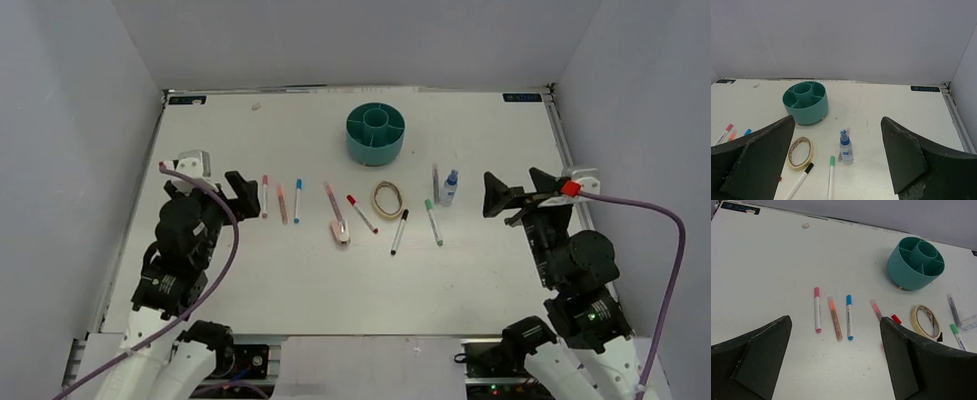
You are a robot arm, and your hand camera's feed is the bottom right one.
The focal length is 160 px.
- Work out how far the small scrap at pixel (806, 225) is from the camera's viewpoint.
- 55.3 centimeters
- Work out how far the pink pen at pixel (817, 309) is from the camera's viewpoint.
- 41.6 centimeters
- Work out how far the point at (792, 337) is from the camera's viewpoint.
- 37.5 centimeters
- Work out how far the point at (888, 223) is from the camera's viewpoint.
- 66.2 centimeters
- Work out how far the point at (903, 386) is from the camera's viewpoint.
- 9.5 centimeters
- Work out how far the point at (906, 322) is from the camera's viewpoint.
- 46.3 centimeters
